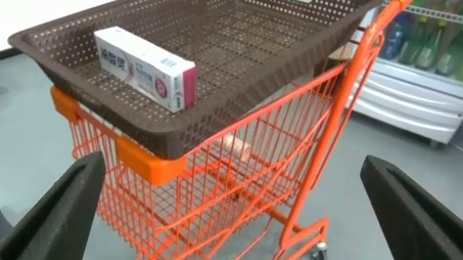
Q1. A person stands in front of the camera, facing it. Which of their hands, left or right, is farther from the white box at 145,68?
A1. left

Q2. Should a centred tool travel towards or away from the left side of the frame to grab the white box at 145,68?
A2. towards

